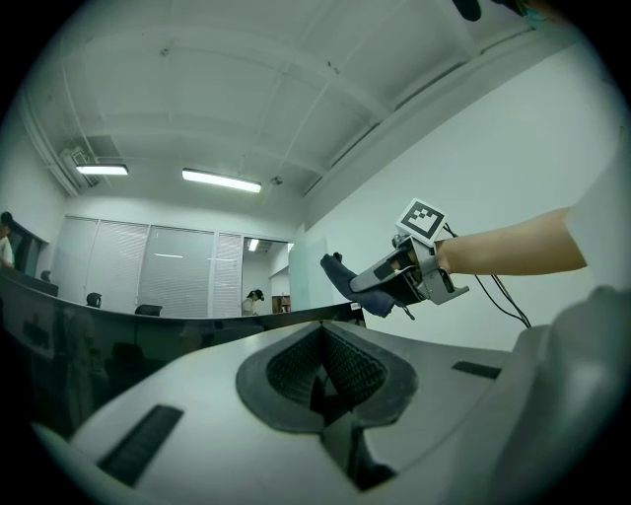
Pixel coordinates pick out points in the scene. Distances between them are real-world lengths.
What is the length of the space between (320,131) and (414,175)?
1.718m

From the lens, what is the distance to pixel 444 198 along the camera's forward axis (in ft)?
3.263

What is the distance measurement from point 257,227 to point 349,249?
1833 millimetres

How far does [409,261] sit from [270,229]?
114.74 inches

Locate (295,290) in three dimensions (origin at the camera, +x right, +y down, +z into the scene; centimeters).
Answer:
(-41.7, 72.2, 252.6)

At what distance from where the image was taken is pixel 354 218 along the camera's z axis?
6.236 feet

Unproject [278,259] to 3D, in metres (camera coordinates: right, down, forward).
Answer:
(-1.397, 0.368, 5.000)

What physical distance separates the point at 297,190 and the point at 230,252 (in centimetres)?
217.8

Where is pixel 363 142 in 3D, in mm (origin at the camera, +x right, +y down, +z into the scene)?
(687, -1667, 1988)

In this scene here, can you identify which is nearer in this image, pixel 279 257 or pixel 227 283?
pixel 227 283

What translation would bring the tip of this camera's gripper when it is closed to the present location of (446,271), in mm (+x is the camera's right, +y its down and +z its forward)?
(185, -19, 75)

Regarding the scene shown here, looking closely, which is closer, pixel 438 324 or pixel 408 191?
pixel 438 324

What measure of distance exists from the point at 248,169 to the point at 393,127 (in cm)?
262.8

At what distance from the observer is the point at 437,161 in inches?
40.18

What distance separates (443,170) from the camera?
3.224 ft

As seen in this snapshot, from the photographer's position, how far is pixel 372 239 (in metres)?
1.627

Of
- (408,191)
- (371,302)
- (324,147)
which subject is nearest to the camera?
(371,302)

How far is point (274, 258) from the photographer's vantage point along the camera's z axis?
5301 mm

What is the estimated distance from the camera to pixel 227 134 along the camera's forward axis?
1.733 meters

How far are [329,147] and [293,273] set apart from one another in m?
2.404

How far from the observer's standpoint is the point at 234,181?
187.5 centimetres

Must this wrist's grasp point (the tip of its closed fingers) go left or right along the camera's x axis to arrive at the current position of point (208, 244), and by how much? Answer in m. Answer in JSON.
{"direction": "left", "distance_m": 1.865}

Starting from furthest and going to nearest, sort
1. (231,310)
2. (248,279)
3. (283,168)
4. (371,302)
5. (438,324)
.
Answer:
(248,279) → (283,168) → (231,310) → (438,324) → (371,302)

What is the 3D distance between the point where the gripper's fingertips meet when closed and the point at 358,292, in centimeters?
14.0

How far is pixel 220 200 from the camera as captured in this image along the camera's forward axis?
8.088 ft

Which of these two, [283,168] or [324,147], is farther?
[283,168]

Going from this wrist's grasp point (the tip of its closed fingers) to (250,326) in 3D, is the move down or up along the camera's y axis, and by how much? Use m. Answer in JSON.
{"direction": "down", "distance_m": 0.025}
